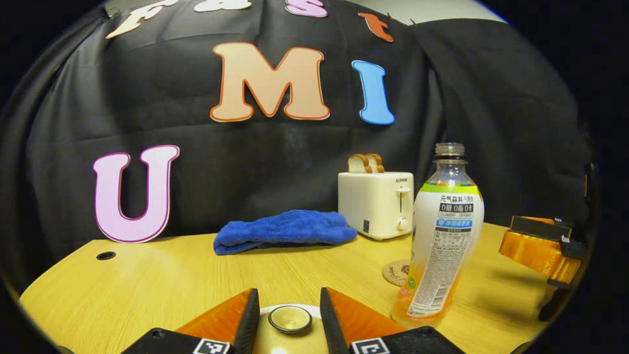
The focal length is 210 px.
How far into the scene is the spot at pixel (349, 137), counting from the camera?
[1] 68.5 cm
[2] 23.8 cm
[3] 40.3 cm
1
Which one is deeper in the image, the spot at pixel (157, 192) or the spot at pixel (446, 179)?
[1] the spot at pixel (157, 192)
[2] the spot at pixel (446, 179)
1
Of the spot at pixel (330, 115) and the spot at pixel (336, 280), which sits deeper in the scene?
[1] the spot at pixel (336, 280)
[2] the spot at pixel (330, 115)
2
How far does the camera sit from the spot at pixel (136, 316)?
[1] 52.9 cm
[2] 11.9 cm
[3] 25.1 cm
2
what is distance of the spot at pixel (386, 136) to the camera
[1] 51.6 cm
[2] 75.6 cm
2
